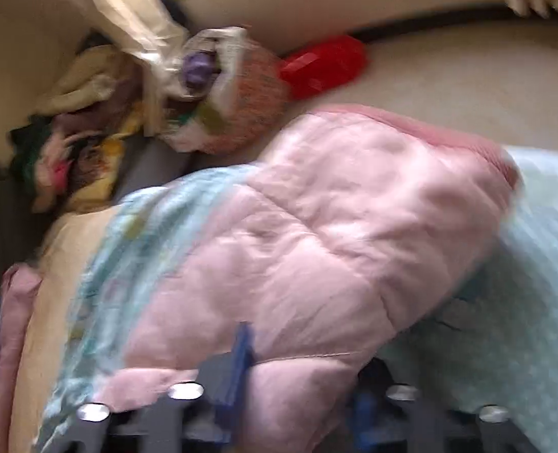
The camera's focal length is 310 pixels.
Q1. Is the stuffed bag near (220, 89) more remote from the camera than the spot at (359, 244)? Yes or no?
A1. yes

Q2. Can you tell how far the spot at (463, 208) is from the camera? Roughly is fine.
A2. 9 centimeters.

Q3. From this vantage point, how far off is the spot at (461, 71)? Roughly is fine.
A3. Somewhere near 80 centimeters.

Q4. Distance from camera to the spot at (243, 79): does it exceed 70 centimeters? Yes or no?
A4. yes

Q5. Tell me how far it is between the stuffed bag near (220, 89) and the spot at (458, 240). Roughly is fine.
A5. It's about 111 centimeters.

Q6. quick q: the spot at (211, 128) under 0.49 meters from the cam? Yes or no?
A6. no

